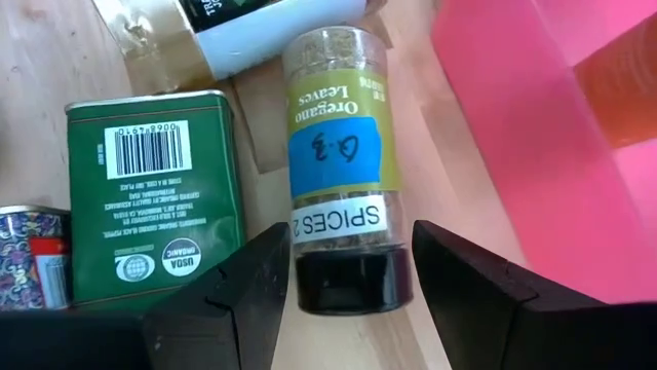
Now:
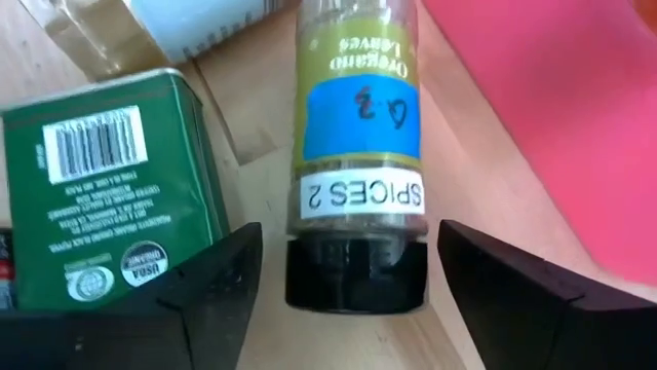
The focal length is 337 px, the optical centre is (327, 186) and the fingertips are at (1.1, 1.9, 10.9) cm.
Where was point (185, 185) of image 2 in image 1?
[220, 194]
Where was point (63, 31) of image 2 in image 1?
[139, 57]
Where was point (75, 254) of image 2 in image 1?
[124, 241]
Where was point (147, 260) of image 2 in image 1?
[183, 253]
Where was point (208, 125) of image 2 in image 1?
[237, 135]
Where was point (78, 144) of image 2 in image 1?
[133, 147]
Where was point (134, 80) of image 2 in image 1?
[186, 97]
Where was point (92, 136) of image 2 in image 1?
[146, 142]
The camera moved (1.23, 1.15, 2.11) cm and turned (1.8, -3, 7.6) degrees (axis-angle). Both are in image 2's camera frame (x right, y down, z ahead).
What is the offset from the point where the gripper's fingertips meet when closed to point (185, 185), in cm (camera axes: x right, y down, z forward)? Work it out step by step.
Same point in image 1: (220, 194)
Lens distortion: small
With the camera's turn undone = (220, 194) rotated by (-1.8, 3, -7.6) degrees = (242, 217)
Parallax in x = 242 - 185 = 57 px
Pixels from centre = 242 - 327 = -85 px
Depth = (focal length * move right - pixels from centre * move ahead) / parallax = (337 * 1.23 - (-85) * 2.11) / 57 = (414.51 - (-179.35)) / 57 = 593.86 / 57 = 10.4 cm
Right of the camera = (x - centre x) * depth / focal length = (185 - 327) * 10.4 / 337 = -4.4 cm
Down from the camera = (y - centre y) * depth / focal length = (185 - 186) * 10.4 / 337 = 0.0 cm
From the fingertips = (right, down, depth) - fingertips = (-4.4, 0.0, 10.4) - (1.1, 1.9, 10.9) = (-5.5, -1.9, -0.5) cm
Between the fingers? no
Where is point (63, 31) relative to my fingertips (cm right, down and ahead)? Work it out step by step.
Same point in image 1: (139, 57)
Lens distortion: small
With the camera's turn undone = (139, 57) rotated by (-1.8, 3, -7.6) degrees = (149, 96)
Parallax in x = 149 - 63 = 86 px
Pixels from centre = 149 - 327 = -178 px
Depth = (focal length * move right - pixels from centre * move ahead) / parallax = (337 * 1.23 - (-178) * 2.11) / 86 = (414.51 - (-375.58)) / 86 = 790.09 / 86 = 9.2 cm
Right of the camera = (x - centre x) * depth / focal length = (63 - 327) * 9.2 / 337 = -7.2 cm
Down from the camera = (y - centre y) * depth / focal length = (31 - 186) * 9.2 / 337 = -4.2 cm
From the fingertips = (right, down, depth) - fingertips = (-7.2, -4.2, 9.2) - (1.1, 1.9, 10.9) = (-8.3, -6.1, -1.7) cm
Between the fingers? no
